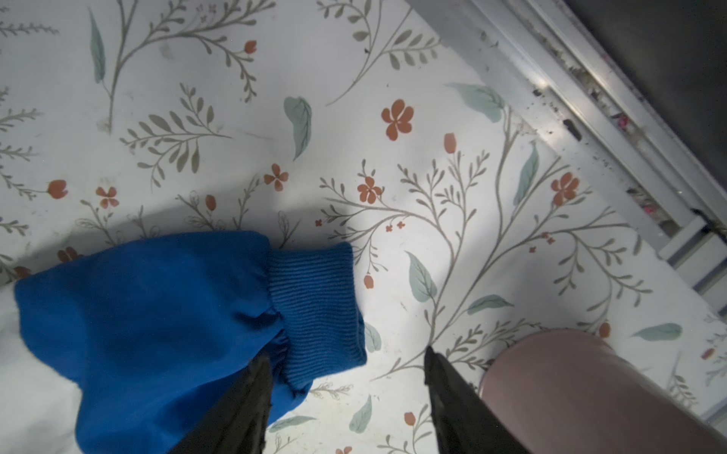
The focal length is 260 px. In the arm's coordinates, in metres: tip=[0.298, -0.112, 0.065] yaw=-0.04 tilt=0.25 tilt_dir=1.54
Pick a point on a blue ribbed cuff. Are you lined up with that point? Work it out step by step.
Blue ribbed cuff: at (315, 307)
Where the gripper would land: (356, 322)
Offset right in the picture ≈ -0.019 m
Offset up in the picture ≈ 0.006 m
Picture right, in the arm's axes = (cos(yaw), sin(yaw)) = (cos(-0.04), sin(-0.04)) = (0.999, -0.040)
Picture up, in the arm's axes = (-sin(yaw), cos(yaw)) = (0.040, 0.999)
Move = offset right · picture right + offset up · picture up = -0.019 · (0.999, -0.040) + 0.006 · (0.040, 0.999) = (-0.019, 0.007) m
Goal = tip + move = (0.298, -0.112) + (-0.019, 0.007) = (0.279, -0.105) m
Distance to move = √((-0.019)² + 0.007²) = 0.02025 m
Lined up (within 0.02 m)? 0.02025 ≥ 0.02, so no
